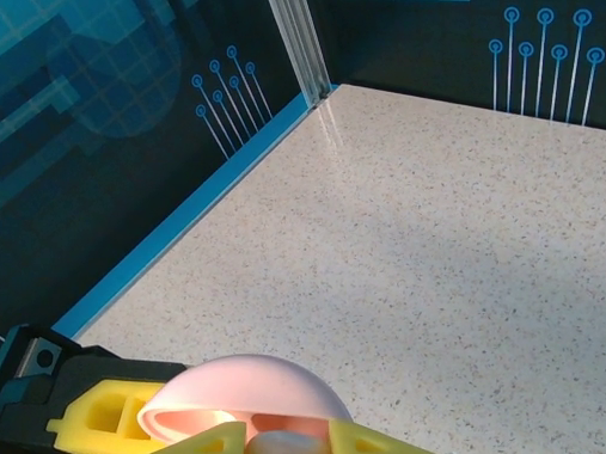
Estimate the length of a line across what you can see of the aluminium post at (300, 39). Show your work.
Actual size ≈ 5.4 cm
Edge pixels: (284, 46), (315, 34)
Size in the image = √((315 − 284)² + (46 − 34)²) = 33 px
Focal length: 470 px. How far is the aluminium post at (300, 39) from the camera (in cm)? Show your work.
Depth = focal length × actual size / size in the image = 470 × 5.4 / 33 = 76.9 cm
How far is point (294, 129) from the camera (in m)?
0.755
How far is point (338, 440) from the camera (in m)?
0.081
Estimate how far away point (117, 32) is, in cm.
58.7
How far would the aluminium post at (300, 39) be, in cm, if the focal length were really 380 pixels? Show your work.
Depth = focal length × actual size / size in the image = 380 × 5.4 / 33 = 62.2 cm
